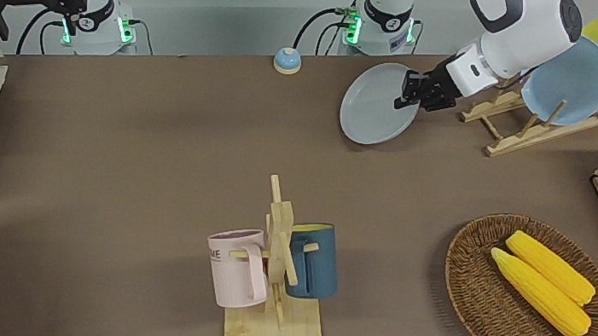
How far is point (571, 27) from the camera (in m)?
0.78
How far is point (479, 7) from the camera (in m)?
0.85
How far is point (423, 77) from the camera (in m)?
0.98
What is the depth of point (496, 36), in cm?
85.2
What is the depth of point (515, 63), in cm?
84.3
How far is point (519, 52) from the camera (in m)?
0.83
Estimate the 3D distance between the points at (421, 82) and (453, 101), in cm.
9.5
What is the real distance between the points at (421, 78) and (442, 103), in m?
0.09
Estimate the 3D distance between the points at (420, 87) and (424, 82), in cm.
1.9
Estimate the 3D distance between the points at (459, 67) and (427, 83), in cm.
11.0
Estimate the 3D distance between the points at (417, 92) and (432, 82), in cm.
5.0
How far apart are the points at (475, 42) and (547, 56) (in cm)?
11.4
